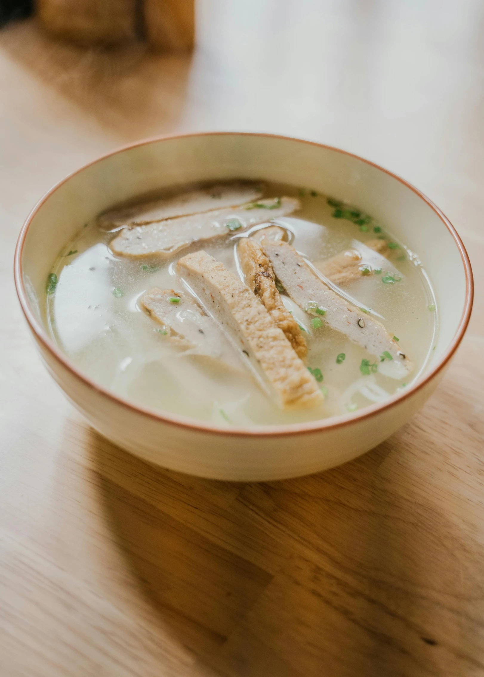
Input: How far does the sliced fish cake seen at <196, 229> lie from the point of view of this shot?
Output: The camera sees the sliced fish cake seen at <196, 229> at a depth of 35.7 centimetres.
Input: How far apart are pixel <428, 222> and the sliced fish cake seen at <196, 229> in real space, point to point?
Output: The distance from pixel <428, 222> to the sliced fish cake seen at <196, 229> is 9.7 centimetres.
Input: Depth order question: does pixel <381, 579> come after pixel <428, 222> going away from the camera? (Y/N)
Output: N.
